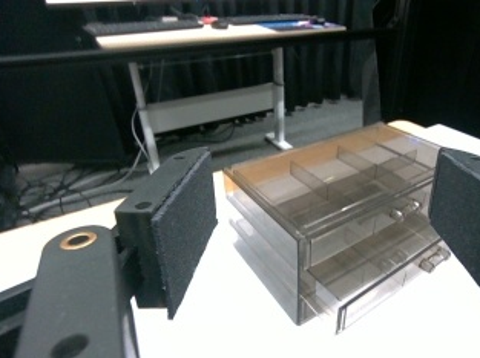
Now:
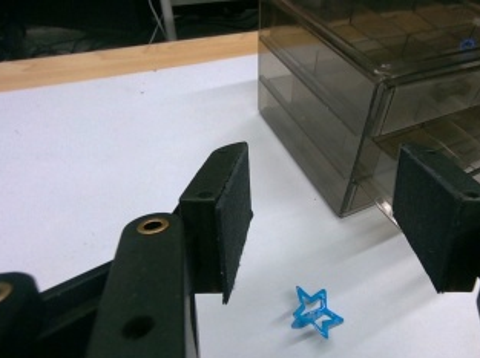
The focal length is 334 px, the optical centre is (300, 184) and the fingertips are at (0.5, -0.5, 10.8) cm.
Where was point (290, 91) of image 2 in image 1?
[250, 228]
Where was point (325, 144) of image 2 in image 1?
[278, 271]
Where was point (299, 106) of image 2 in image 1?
[256, 240]
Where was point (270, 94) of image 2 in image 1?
[236, 231]
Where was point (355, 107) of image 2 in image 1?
[289, 248]
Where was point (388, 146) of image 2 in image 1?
[319, 272]
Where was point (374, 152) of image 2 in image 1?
[311, 277]
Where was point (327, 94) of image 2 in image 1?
[270, 236]
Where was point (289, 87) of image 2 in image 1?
[248, 229]
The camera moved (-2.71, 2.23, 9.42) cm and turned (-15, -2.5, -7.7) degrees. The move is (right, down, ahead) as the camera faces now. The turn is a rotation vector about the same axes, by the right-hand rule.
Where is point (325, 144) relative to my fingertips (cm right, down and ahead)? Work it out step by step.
Match in image 1: (278, 271)
Lens distortion: small
Corrected for the turn = (278, 271) rotated by (15, 2.5, 7.7) degrees = (288, 179)
Parallax in x = 288 - 325 = -37 px
Pixels from centre = 288 - 300 = -12 px
Depth = (focal length * move right - pixels from centre * move ahead) / parallax = (334 * (-2.71) - (-12) * 9.42) / (-37) = (-905.14 - (-113.04)) / (-37) = -792.1 / (-37) = 21.4 cm
Right of the camera = (x - centre x) * depth / focal length = (325 - 300) * 21.4 / 334 = 1.6 cm
Down from the camera = (y - centre y) * depth / focal length = (144 - 184) * 21.4 / 334 = -2.6 cm
Offset = (right, down, depth) - fingertips = (1.6, -2.6, 21.4) - (0.5, -0.5, 10.8) = (1.1, -2.1, 10.6) cm
Is that point where the fingertips would close? no
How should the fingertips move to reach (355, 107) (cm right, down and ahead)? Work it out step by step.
Match in image 1: (289, 248)
Lens distortion: small
Corrected for the turn = (289, 248) rotated by (15, 2.5, 7.7) degrees = (301, 159)
Parallax in x = 301 - 355 = -54 px
Pixels from centre = 301 - 300 = 1 px
Depth = (focal length * move right - pixels from centre * move ahead) / parallax = (334 * (-2.71) - 1 * 9.42) / (-54) = (-905.14 - 9.42) / (-54) = -914.56 / (-54) = 16.9 cm
Right of the camera = (x - centre x) * depth / focal length = (355 - 300) * 16.9 / 334 = 2.8 cm
Down from the camera = (y - centre y) * depth / focal length = (107 - 184) * 16.9 / 334 = -3.9 cm
Offset = (right, down, depth) - fingertips = (2.8, -3.9, 16.9) - (0.5, -0.5, 10.8) = (2.3, -3.4, 6.1) cm
Is that point where the fingertips would close? no
